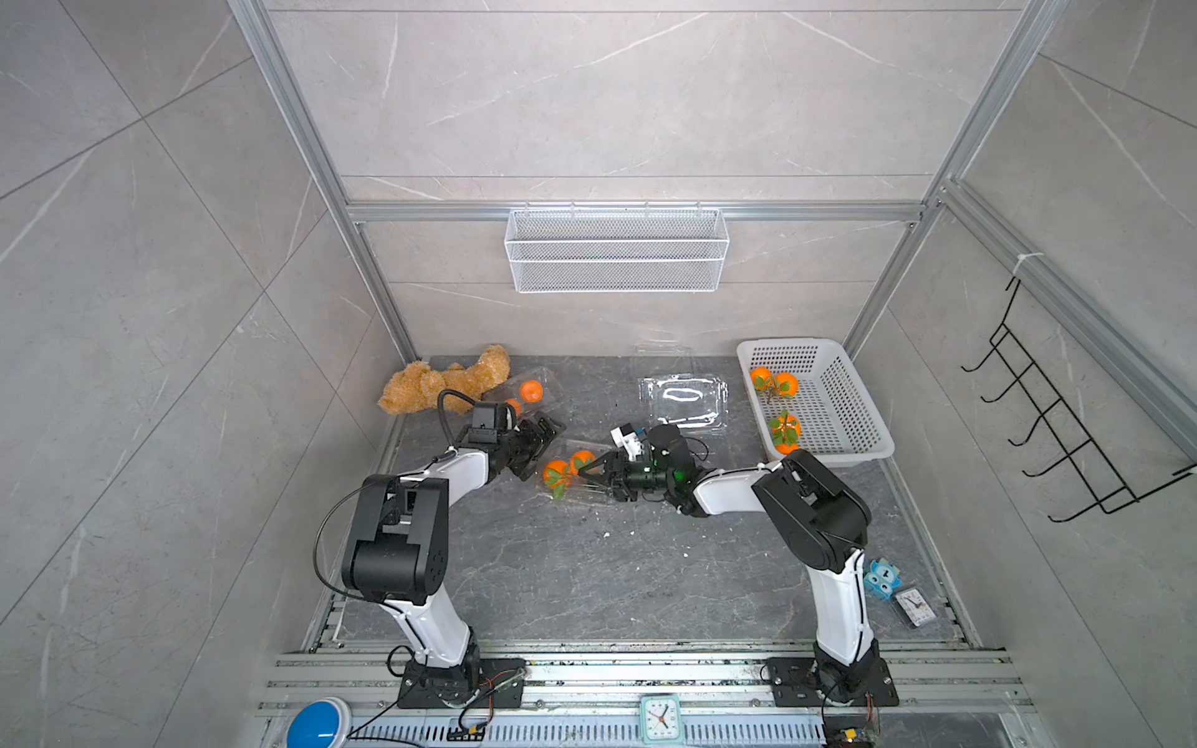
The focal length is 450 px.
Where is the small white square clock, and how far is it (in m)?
(914, 604), 0.813 m
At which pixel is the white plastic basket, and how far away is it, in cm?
(831, 400), 111.9 cm
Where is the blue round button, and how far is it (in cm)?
(318, 723), 69.8 cm
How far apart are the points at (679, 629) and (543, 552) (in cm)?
29.0
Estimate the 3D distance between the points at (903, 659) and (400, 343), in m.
1.274
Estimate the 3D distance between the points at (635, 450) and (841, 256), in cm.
65.7
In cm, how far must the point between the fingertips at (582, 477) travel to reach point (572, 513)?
9.5
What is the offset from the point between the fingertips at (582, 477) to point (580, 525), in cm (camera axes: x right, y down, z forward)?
-0.7, 10.2, 2.5
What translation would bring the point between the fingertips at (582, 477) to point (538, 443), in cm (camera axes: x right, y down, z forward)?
-8.2, -7.3, -4.2
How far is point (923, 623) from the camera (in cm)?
80.2
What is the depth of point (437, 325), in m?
1.188
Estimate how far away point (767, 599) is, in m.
0.841
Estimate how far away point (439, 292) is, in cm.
110.3
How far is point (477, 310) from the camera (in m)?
1.148
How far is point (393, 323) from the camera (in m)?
1.139
